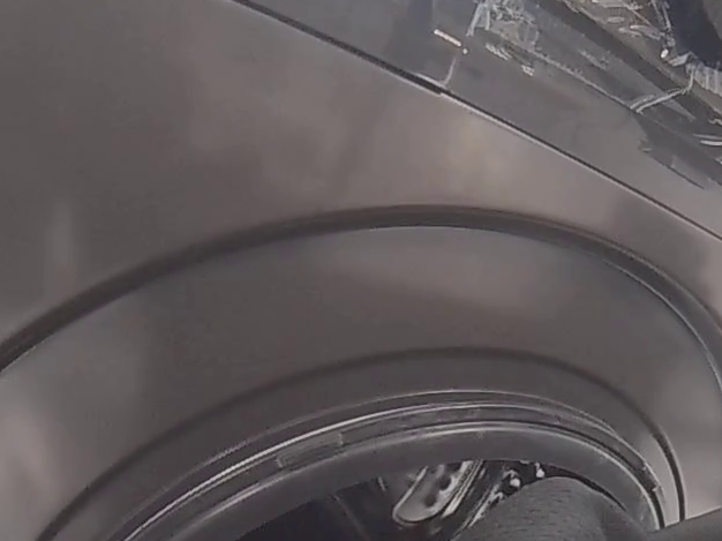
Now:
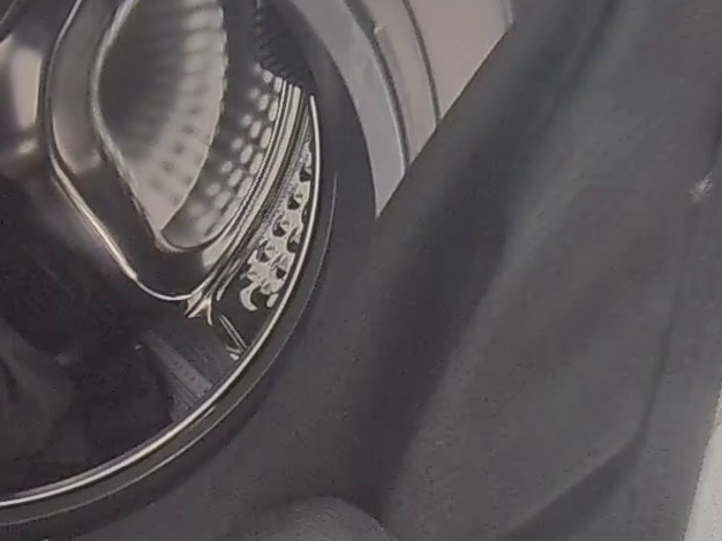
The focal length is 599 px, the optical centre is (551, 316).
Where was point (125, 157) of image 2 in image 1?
hidden
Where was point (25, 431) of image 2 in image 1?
out of view
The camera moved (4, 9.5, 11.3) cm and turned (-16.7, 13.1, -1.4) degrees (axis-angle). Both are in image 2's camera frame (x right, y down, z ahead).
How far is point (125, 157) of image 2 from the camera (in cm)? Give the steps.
In image 1: hidden, so can't triangulate
Depth by eye ≈ 39.7 cm
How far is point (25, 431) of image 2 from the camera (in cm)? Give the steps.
In image 1: out of view, so can't triangulate
Depth by eye ≈ 27.7 cm
